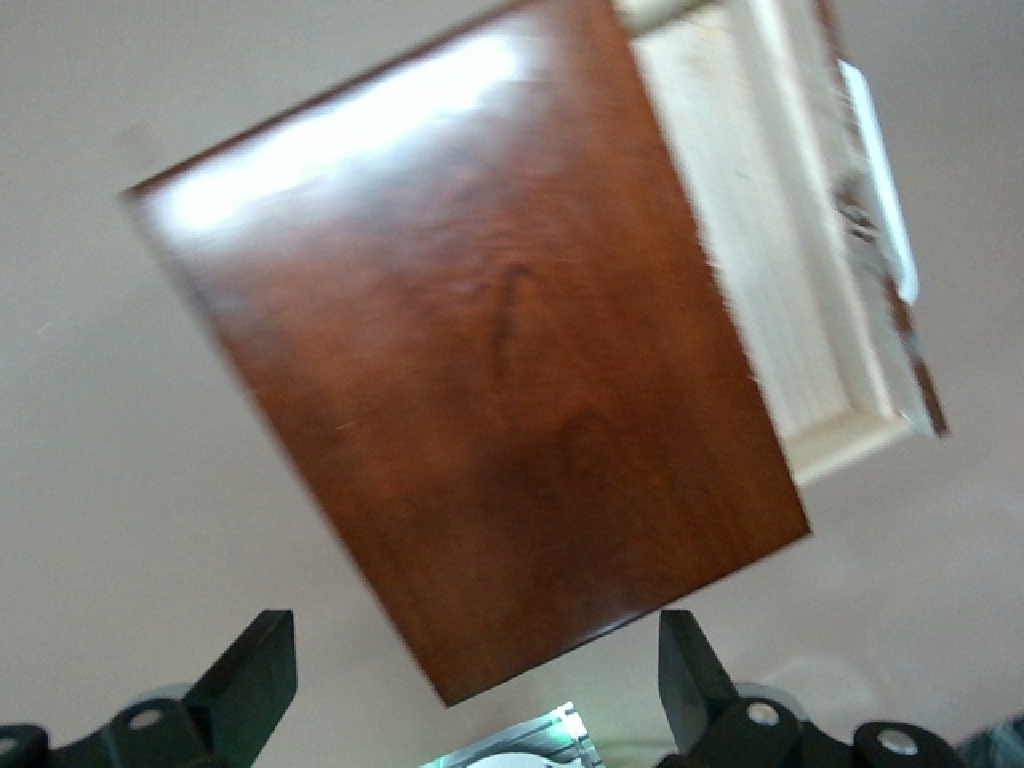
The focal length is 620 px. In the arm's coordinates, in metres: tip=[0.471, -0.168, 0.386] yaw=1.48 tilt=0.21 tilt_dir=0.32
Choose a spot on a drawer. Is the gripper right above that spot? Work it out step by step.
Drawer: at (767, 240)
Going straight down, the gripper lands at: (468, 411)
Offset right in the image ≈ 0.207 m
Offset up in the image ≈ 0.083 m
Image right, in the arm's axes = (cos(yaw), sin(yaw)) = (cos(1.48), sin(1.48)) = (0.091, 0.996)
Image up, in the arm's axes = (-sin(yaw), cos(yaw)) = (-0.996, 0.091)
Move = offset right * image right + offset up * image up = 0.207 * (0.091, 0.996) + 0.083 * (-0.996, 0.091) = (-0.064, 0.214) m
New position = tip + move = (0.471, -0.168) + (-0.064, 0.214) = (0.407, 0.046) m
Distance to move = sqrt((-0.064)^2 + 0.214^2) = 0.223 m
Lined up (within 0.02 m)? 0.223 >= 0.02, so no
